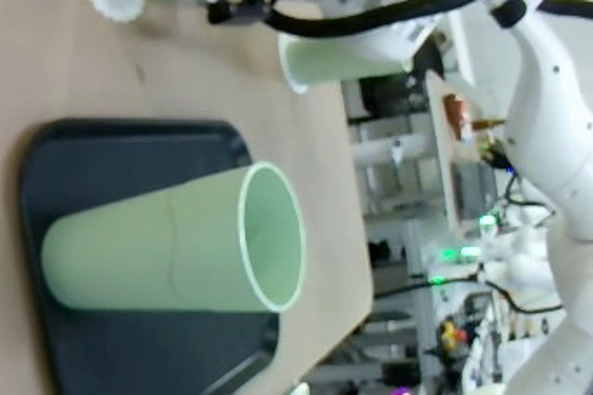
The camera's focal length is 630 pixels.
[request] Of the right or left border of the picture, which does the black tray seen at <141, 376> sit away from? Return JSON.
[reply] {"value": "right"}
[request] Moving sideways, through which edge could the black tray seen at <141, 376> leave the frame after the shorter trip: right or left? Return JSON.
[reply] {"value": "left"}
